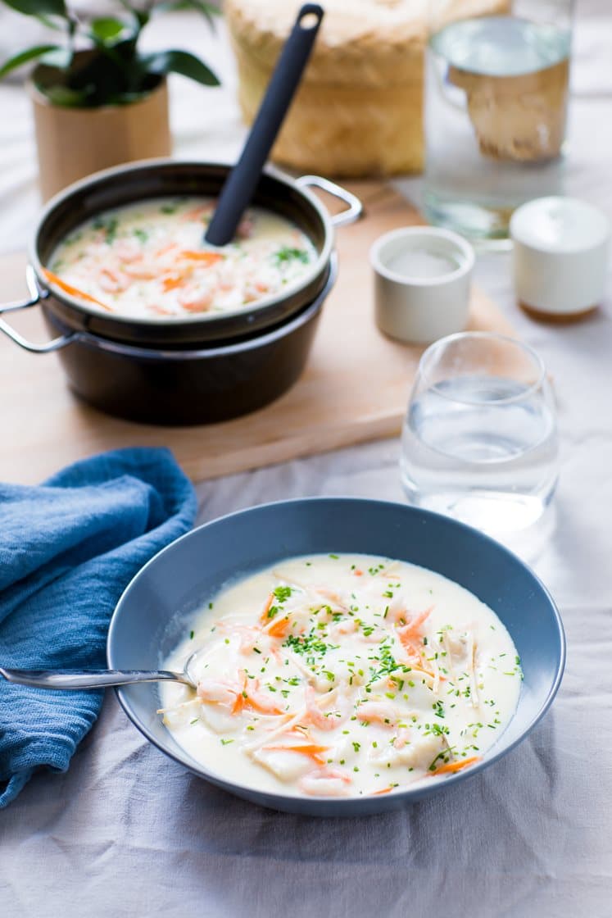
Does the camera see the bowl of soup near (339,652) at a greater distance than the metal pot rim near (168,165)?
No.
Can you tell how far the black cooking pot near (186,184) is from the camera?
114.5 centimetres.
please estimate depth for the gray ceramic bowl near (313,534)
93.1 centimetres.
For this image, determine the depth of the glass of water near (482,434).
100.4 centimetres.
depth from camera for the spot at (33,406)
109.3 centimetres.
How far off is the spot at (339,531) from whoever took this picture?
93.1 centimetres.
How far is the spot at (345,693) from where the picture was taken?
84.5 centimetres.
